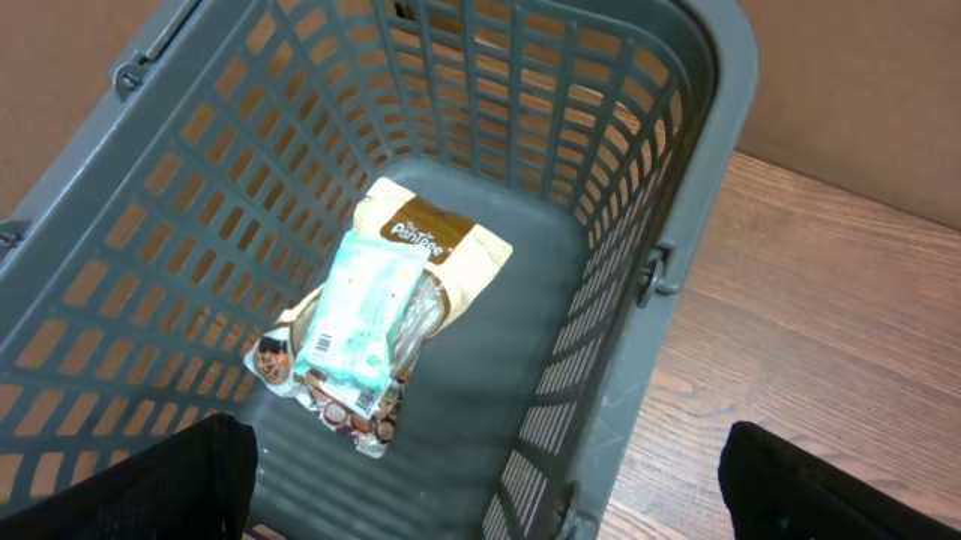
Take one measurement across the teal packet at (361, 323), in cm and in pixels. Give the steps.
Actual size ≈ 13.4 cm
Edges: (335, 391), (392, 243)
Size in the image = √((392 - 335)² + (391 - 243)²) = 159 px
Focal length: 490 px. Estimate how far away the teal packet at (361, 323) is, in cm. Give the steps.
Depth = focal length × actual size / size in the image = 490 × 13.4 / 159 = 41.3 cm
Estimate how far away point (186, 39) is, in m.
0.268
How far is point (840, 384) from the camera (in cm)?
43.8
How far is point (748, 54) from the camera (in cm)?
22.4
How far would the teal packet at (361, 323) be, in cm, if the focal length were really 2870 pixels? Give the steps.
Depth = focal length × actual size / size in the image = 2870 × 13.4 / 159 = 241.9 cm
